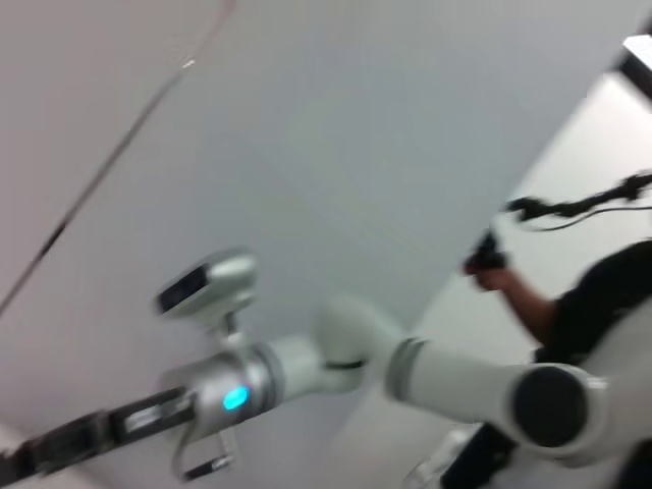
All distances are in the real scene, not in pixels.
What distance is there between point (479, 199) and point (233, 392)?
14.00 inches

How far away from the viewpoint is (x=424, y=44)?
662mm

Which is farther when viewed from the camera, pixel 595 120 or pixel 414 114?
pixel 595 120

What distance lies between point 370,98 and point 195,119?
184 millimetres

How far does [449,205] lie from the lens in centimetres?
69.1

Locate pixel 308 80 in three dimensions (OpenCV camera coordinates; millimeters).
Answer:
(-11, -173, 645)

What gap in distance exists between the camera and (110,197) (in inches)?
24.66

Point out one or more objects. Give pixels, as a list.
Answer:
- person (591, 307)

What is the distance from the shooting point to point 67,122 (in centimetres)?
61.1

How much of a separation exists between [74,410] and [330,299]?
0.287 m

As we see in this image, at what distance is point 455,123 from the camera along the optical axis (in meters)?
0.680

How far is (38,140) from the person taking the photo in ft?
1.995

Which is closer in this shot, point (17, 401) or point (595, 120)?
point (17, 401)

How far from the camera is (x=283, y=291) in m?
0.668

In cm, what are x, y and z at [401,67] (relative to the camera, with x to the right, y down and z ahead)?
(8.8, -19.1, 66.1)

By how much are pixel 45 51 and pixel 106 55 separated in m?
0.056

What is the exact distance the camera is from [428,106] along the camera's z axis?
67.2 centimetres
